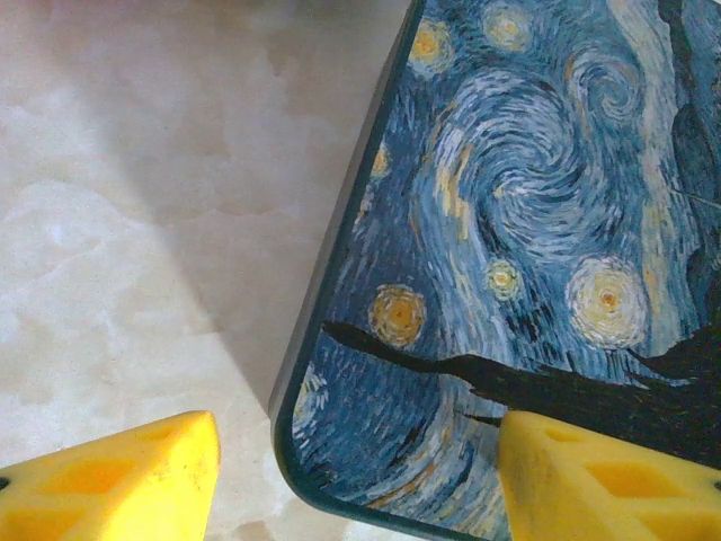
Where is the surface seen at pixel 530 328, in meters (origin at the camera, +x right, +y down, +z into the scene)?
(0.040, 0.012, 0.099)

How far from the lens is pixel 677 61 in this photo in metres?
0.129

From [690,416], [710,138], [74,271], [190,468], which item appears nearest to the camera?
[190,468]

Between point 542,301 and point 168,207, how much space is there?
0.128 metres

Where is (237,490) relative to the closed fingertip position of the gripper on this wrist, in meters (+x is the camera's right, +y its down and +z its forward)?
(-0.039, 0.037, 0.052)

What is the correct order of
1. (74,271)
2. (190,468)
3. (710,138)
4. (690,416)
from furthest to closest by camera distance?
(74,271), (710,138), (690,416), (190,468)

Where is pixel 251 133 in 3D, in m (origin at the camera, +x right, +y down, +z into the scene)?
(-0.040, -0.055, 0.173)

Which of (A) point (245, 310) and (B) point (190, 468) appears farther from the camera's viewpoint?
(A) point (245, 310)

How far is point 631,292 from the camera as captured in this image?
4.22 inches

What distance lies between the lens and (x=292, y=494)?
5.86 inches

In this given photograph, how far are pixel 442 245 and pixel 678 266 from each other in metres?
0.065

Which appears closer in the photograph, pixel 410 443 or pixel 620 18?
pixel 410 443

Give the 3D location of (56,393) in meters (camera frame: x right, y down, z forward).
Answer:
(-0.094, 0.038, 0.140)

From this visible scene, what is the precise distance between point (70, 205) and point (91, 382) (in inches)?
2.41

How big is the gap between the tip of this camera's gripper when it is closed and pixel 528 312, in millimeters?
47

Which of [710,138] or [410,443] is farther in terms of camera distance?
[710,138]

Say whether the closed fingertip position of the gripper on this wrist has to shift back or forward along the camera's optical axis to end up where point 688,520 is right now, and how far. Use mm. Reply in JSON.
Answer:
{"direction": "back", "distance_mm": 36}

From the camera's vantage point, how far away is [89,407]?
5.55 inches

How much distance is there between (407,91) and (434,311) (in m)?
0.054

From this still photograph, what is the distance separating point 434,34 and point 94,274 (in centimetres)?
13.0

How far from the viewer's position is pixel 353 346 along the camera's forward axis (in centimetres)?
9.0

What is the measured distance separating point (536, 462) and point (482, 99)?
84mm

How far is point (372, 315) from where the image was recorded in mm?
93

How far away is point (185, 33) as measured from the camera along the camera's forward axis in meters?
0.175

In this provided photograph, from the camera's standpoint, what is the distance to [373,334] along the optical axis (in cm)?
9.2

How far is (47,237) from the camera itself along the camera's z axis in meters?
0.149

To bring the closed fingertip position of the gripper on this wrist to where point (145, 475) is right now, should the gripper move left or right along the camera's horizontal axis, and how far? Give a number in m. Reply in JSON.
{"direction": "left", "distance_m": 0.032}
